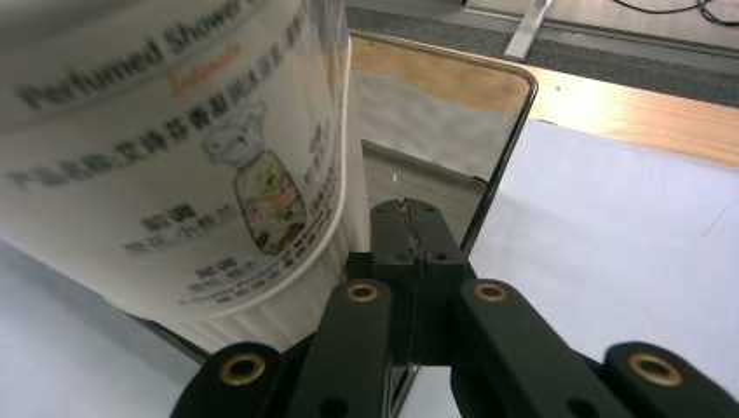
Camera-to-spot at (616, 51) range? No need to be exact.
Approximately 124 cm
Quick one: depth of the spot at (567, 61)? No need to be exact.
Approximately 123 cm
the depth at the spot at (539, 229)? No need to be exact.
Approximately 20 cm
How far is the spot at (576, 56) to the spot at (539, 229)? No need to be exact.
Approximately 130 cm
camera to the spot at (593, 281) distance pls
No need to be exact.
Approximately 18 cm
